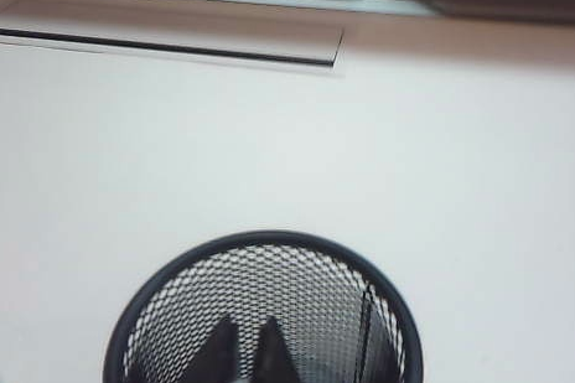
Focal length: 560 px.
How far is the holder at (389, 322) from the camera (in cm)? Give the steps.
Physical size ~ 8.2 cm
Edge pixels: (117, 325), (414, 325)
Apparent size = 414 - 117 = 297 px
Depth = focal length * physical size / apparent size = 560 * 8.2 / 297 = 15.5 cm
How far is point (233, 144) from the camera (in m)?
0.397
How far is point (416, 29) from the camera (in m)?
0.554
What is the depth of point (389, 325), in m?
0.163
